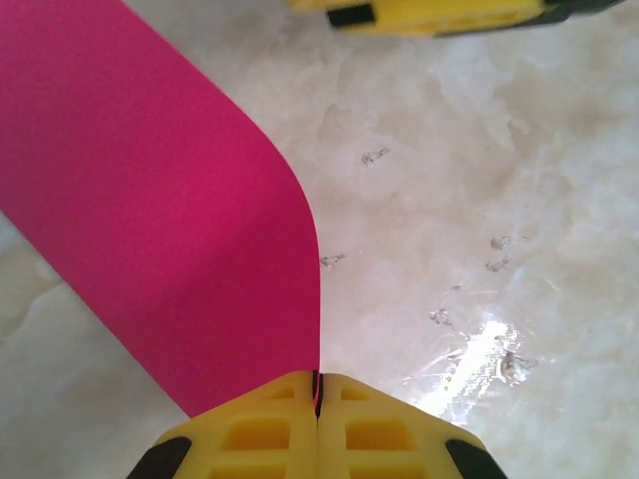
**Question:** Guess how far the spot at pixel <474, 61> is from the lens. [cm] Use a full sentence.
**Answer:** The spot at pixel <474, 61> sits 20.8 cm from the camera.

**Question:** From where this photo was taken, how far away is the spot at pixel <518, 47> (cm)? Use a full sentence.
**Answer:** The distance from the camera to the spot at pixel <518, 47> is 21.3 cm.

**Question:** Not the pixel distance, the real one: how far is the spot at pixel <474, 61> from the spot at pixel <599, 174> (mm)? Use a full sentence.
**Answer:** The direct distance between the spot at pixel <474, 61> and the spot at pixel <599, 174> works out to 85 mm.

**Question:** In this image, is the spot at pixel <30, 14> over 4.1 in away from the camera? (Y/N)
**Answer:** Y.

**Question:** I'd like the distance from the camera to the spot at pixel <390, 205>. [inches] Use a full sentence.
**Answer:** Measured from the camera, the spot at pixel <390, 205> is 7.4 in away.

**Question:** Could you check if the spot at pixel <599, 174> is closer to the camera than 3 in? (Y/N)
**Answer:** N.

